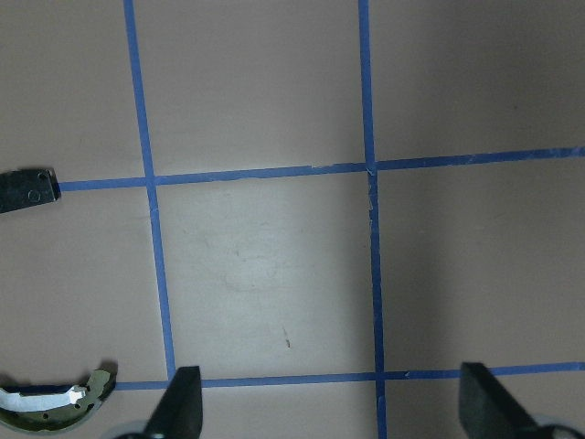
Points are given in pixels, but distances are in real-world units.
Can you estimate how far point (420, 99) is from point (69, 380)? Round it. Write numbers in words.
Fifty-one centimetres
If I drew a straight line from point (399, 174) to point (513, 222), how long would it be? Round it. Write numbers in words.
Thirteen centimetres
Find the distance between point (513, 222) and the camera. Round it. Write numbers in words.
Forty-five centimetres
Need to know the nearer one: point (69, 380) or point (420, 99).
Point (420, 99)
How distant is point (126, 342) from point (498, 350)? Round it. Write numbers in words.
Forty-three centimetres
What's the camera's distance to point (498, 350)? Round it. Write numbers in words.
Forty-eight centimetres
